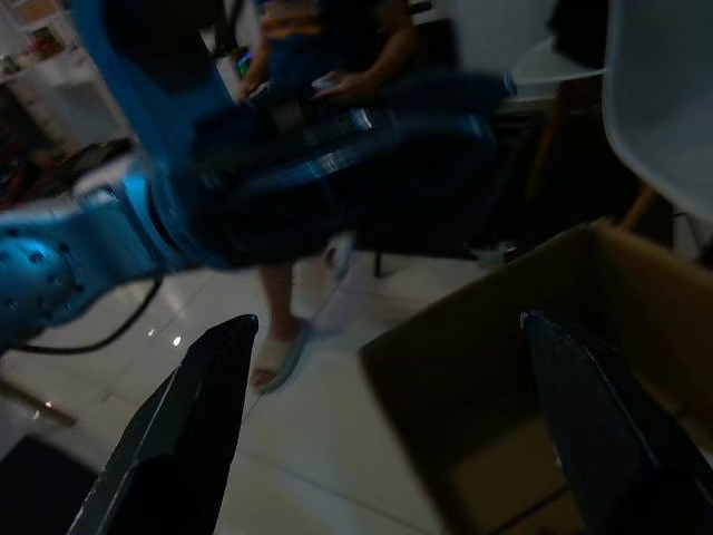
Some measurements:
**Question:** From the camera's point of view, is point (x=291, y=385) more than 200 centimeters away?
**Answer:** nope

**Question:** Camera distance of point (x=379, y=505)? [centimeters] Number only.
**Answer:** 82.3

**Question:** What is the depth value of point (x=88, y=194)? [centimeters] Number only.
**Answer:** 17.0

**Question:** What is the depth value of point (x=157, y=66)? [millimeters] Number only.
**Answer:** 139

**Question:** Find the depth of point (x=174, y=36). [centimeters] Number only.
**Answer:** 13.8

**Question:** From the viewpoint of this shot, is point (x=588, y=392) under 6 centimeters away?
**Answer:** nope

